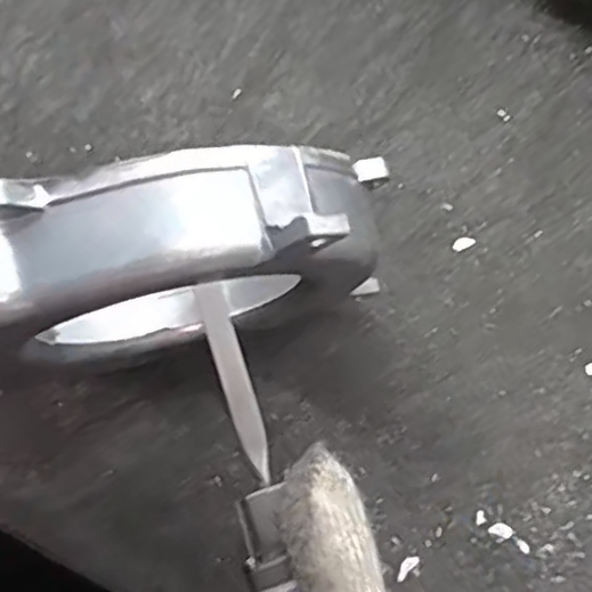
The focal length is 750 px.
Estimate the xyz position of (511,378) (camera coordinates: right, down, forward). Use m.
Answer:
(0.089, 0.034, 0.299)

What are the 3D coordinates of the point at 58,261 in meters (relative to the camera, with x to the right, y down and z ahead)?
(-0.055, -0.008, 0.185)

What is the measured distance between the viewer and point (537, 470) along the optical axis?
287 mm

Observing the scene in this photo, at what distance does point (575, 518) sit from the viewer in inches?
11.01

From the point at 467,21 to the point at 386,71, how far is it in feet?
0.162

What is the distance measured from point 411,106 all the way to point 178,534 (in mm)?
210

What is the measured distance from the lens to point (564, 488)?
11.16 inches

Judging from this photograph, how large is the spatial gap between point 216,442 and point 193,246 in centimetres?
13.9

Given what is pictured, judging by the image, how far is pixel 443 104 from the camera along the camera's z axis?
0.341 metres

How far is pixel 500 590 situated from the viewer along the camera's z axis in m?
0.275

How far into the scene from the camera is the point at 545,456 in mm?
288

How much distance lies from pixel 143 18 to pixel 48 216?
0.703 ft

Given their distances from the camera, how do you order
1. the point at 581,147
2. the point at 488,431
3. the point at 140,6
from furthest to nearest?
the point at 140,6 → the point at 581,147 → the point at 488,431

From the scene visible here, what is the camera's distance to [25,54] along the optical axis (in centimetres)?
36.8

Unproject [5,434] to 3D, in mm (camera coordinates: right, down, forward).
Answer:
(-113, 54, 313)

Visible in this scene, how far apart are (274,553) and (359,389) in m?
0.086

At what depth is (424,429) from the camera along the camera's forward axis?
0.976 ft

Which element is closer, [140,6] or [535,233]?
[535,233]

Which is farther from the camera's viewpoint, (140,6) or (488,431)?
(140,6)

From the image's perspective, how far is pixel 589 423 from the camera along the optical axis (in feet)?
0.951

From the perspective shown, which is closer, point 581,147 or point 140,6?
point 581,147

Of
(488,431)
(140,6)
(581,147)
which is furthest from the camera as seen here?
(140,6)

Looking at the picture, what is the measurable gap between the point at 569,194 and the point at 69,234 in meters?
0.223
